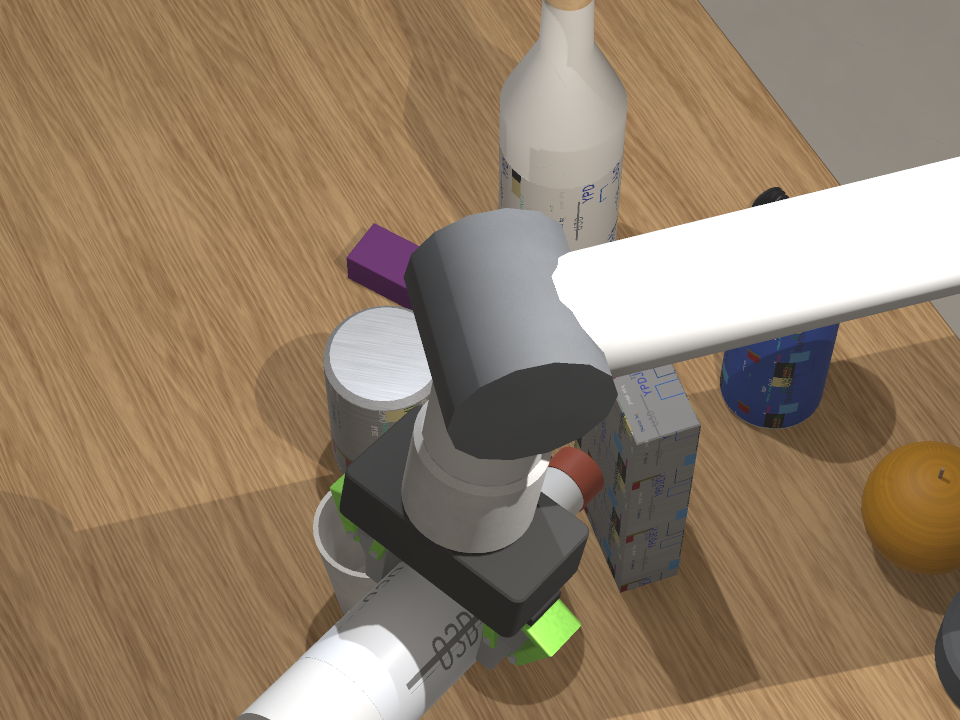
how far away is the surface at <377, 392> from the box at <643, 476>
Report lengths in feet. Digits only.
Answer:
0.6
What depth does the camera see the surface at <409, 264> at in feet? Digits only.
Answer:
3.1
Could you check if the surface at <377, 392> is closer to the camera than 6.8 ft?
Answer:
yes
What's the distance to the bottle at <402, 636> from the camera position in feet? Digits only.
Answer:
3.5
